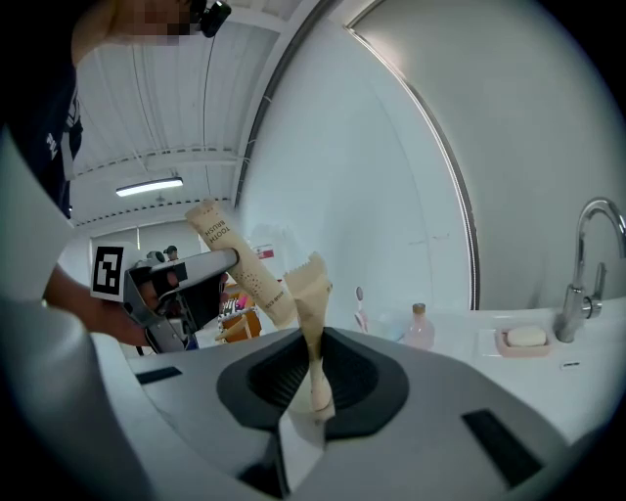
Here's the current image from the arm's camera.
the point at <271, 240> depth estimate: 45.5 inches
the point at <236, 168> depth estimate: 87.4 inches
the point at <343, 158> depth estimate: 21.5 inches
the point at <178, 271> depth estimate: 4.9 inches
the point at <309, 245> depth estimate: 33.8 inches
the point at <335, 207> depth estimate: 24.9 inches
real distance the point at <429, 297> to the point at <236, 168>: 118.1 inches
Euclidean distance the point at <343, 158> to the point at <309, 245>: 19.4 inches
